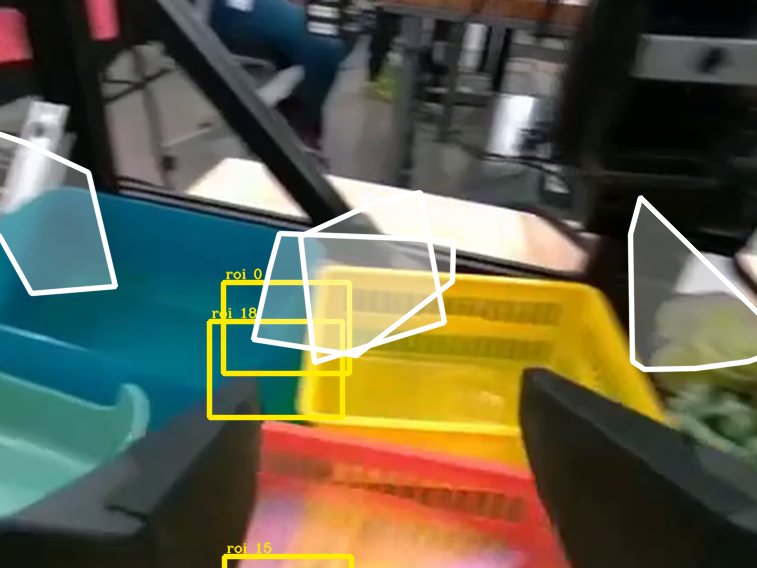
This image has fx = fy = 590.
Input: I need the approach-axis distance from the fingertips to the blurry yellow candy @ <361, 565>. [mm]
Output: Around 74 millimeters to go.
